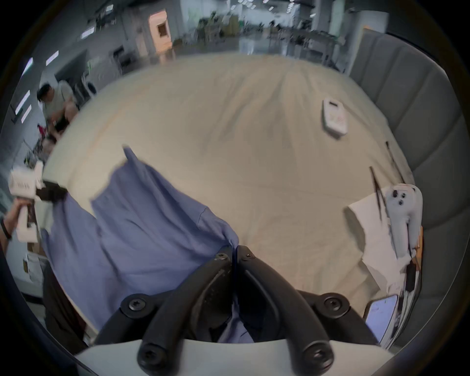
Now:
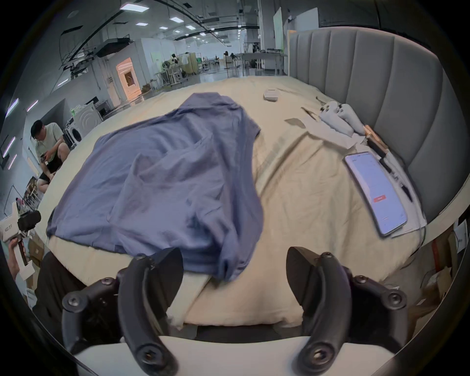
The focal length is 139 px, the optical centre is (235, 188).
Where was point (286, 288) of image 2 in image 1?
out of view
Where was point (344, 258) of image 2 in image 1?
out of view
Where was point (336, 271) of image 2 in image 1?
on the gripper
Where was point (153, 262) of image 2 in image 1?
on the gripper
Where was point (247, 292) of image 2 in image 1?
out of view
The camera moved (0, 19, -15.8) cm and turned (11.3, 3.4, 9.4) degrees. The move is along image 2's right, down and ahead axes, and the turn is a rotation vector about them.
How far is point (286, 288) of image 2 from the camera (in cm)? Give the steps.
In image 1: out of view, so can't triangulate
Estimated depth ≈ 13.1 cm
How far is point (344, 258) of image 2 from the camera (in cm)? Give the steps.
In image 1: out of view, so can't triangulate
Estimated depth ≈ 13.7 cm
